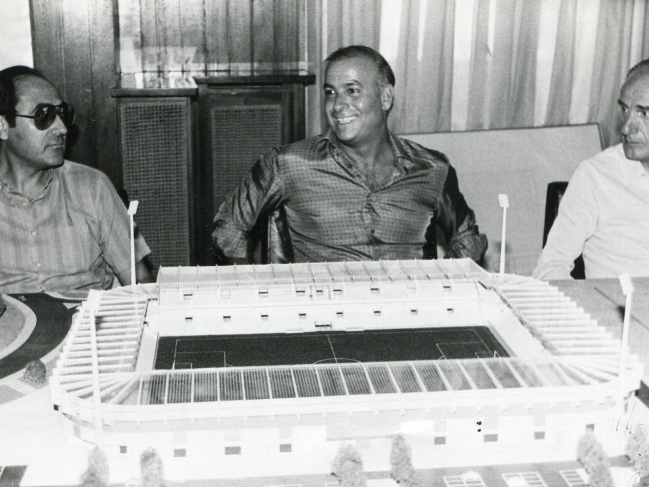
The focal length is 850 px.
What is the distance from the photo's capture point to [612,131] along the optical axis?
464cm

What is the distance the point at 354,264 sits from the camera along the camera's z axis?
2.33 m

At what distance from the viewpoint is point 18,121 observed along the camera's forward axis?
9.34 feet

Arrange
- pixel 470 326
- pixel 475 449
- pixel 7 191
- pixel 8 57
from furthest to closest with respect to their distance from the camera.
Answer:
pixel 8 57, pixel 7 191, pixel 470 326, pixel 475 449

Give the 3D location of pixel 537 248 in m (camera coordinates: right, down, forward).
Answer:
(1.13, 0.03, 4.47)

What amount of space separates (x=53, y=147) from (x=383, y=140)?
3.78ft

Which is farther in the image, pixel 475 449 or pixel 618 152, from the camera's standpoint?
pixel 618 152

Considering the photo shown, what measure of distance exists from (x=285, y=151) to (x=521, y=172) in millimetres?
1775

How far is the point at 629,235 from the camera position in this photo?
291cm

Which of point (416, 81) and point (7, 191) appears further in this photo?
point (416, 81)

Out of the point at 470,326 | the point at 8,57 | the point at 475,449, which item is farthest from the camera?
the point at 8,57

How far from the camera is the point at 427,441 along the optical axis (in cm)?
150

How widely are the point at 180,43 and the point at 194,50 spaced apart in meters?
0.07

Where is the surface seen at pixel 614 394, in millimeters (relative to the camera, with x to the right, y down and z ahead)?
(524, 273, 1527)

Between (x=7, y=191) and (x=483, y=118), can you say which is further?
(x=483, y=118)

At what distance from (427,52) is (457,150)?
1.77ft

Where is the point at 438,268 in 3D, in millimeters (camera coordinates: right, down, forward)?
(307, 66, 2271)

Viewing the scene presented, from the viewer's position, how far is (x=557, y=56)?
4500mm

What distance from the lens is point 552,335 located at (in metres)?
1.79

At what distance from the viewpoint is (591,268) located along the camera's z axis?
9.71 feet

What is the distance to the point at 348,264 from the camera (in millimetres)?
2336

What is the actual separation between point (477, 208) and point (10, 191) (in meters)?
2.38

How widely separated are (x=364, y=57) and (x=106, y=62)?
154 cm
